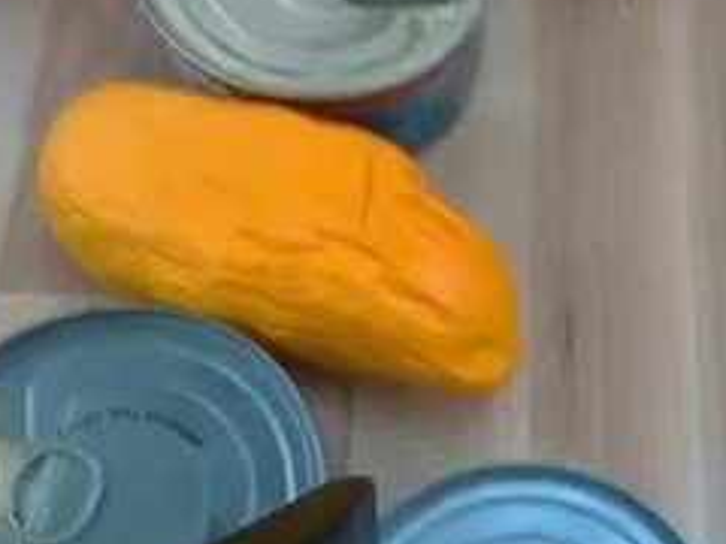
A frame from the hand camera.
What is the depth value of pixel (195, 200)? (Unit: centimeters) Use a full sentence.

Seen from the camera, pixel (195, 200) lies at a depth of 22.5 centimeters.

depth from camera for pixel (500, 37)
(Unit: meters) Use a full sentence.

The range from the camera to pixel (500, 37) is 0.289 meters.

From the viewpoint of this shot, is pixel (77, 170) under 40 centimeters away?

yes

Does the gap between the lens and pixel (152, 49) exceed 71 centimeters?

no

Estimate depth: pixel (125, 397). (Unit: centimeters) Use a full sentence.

Looking through the camera, pixel (125, 397) is about 22.5 centimeters away.

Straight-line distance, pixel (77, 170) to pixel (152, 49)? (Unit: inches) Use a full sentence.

The straight-line distance between pixel (77, 170) and pixel (152, 49) is 2.8 inches.

